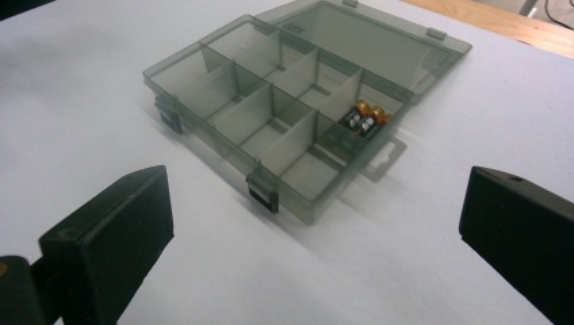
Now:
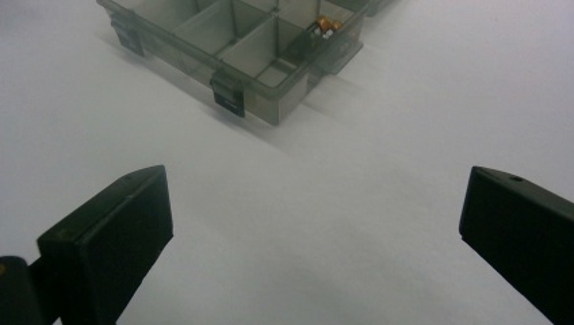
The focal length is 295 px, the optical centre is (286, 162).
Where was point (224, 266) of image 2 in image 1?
out of view
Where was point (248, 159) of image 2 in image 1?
[279, 261]
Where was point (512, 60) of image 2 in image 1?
[570, 159]
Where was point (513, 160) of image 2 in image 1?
out of view
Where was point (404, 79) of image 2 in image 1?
[447, 175]
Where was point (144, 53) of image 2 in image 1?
[182, 130]
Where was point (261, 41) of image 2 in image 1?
[300, 134]
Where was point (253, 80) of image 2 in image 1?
[291, 190]
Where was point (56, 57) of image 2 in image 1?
[100, 128]
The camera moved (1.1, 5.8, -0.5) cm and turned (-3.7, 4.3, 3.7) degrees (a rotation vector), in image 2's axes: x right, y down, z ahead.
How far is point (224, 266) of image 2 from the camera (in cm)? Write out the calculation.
In image 1: out of view, so can't triangulate
Depth ≈ 17.3 cm
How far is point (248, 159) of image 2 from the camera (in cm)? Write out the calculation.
In image 1: (279, 261)
Lens distortion: small
With the camera's turn undone = (279, 261) rotated by (3.7, -4.3, -3.7) degrees = (263, 242)
Disparity in y = 242 − 159 = 83 px
Pixels from centre = 242 − 162 = 80 px
Depth = (focal length × move down − pixels from centre × move ahead) ÷ disparity = (295 × 5.8 − 80 × (-0.5)) ÷ 83 = (1711 − (-40)) ÷ 83 = 1751 ÷ 83 = 21.1 cm
